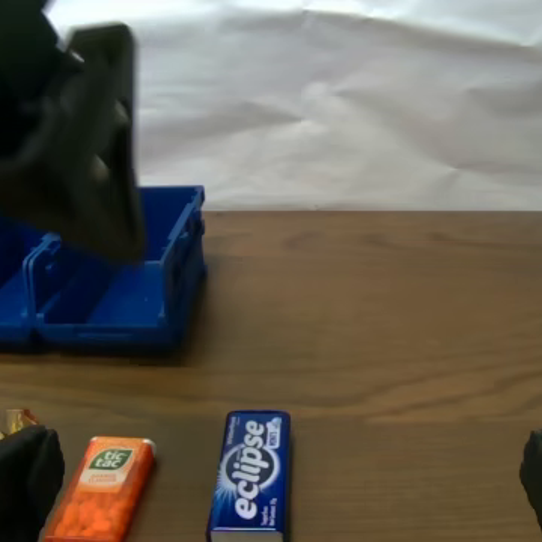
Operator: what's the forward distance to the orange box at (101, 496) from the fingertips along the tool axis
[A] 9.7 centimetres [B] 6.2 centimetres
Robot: A
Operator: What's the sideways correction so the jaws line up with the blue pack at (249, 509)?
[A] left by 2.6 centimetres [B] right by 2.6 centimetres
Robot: A
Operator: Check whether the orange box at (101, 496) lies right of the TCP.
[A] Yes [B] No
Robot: B
